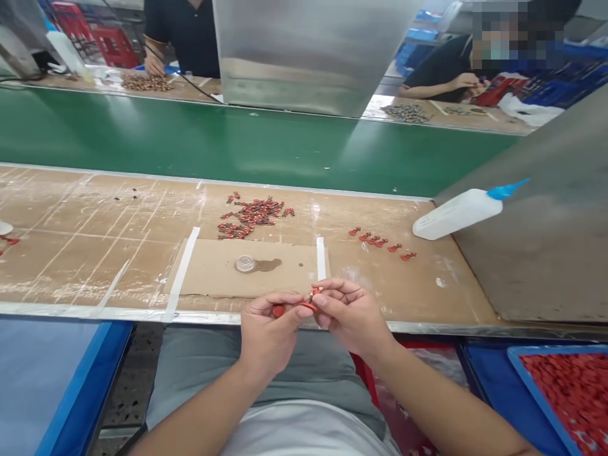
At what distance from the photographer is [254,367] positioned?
0.660 feet

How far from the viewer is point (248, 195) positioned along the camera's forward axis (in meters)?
0.494

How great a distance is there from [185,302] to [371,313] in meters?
0.292

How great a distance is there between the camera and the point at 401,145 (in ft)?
3.758

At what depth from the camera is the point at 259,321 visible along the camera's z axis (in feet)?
0.735

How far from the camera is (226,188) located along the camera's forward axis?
495 millimetres

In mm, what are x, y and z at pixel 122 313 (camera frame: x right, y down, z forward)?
(-304, 191, 281)

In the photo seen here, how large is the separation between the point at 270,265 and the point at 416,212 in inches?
17.32

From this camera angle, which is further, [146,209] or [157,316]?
[146,209]

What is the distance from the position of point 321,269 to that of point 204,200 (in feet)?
1.138

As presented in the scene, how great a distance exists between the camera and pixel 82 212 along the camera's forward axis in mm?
373

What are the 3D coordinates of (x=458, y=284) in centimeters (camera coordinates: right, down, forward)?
(31.4, 15.7, 46.9)

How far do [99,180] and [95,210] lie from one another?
12.7cm

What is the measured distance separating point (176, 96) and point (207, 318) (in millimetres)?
1166

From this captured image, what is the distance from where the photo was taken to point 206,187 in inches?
19.05

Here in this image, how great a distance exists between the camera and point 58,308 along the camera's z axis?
0.866 feet

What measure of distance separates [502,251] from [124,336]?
0.883 metres

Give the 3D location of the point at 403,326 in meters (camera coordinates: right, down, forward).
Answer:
(0.171, 0.232, 0.377)

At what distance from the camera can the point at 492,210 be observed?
42.6 centimetres

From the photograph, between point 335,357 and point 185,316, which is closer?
point 185,316
